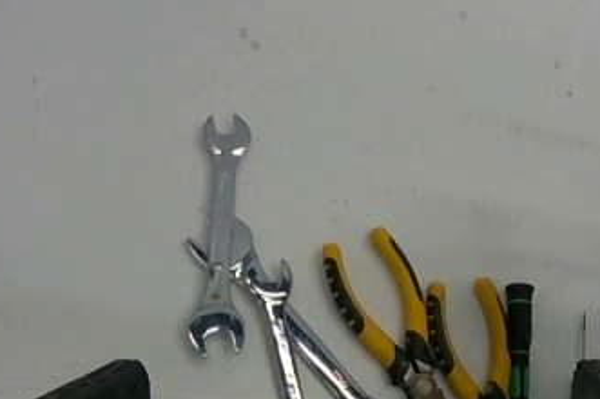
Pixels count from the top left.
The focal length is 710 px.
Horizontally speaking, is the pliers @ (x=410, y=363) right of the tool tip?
yes
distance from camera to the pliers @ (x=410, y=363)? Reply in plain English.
About 0.431 m from the camera.
